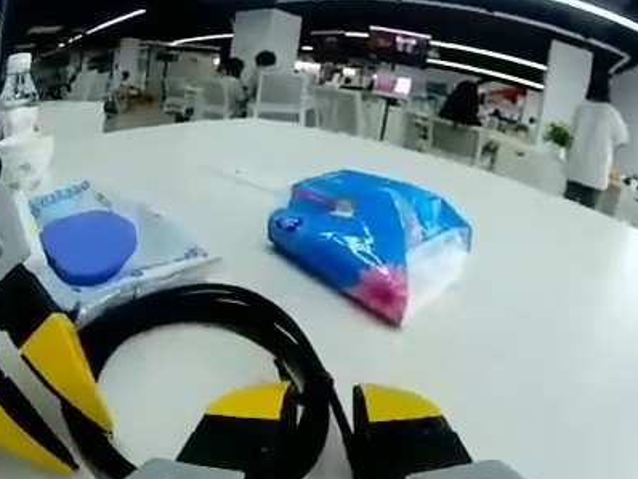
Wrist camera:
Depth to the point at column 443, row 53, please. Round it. 433 centimetres
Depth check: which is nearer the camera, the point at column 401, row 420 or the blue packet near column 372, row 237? the point at column 401, row 420
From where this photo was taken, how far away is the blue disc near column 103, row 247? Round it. 21 centimetres
